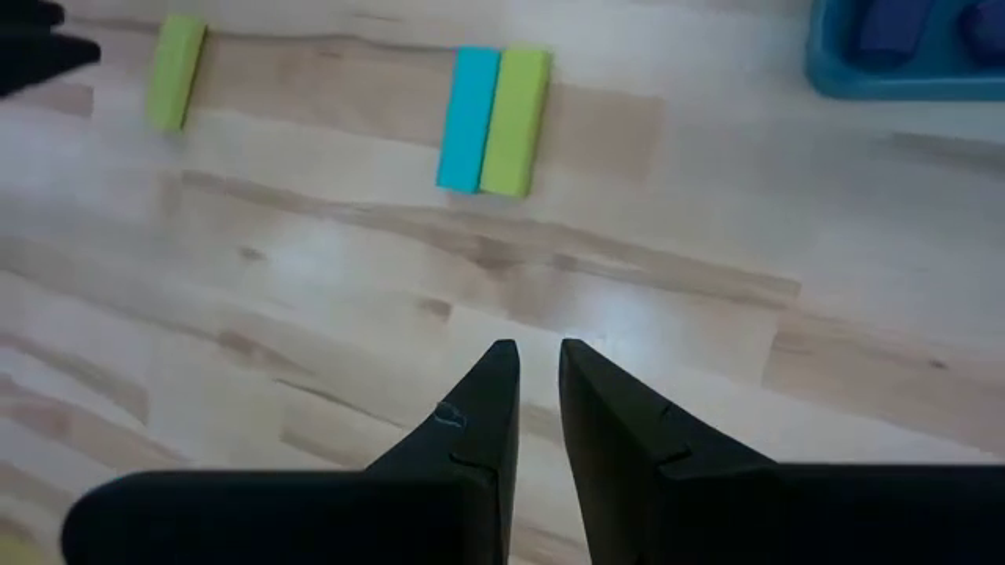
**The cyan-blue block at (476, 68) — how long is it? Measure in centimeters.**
about 7.7 cm

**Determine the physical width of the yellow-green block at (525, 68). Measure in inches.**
about 1.0 in

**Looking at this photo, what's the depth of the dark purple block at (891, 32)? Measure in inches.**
about 8.3 in

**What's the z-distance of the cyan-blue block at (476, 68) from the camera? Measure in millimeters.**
about 271 mm

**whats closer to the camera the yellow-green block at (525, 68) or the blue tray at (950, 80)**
the blue tray

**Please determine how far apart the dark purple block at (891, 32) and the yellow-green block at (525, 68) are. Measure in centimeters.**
about 15.9 cm

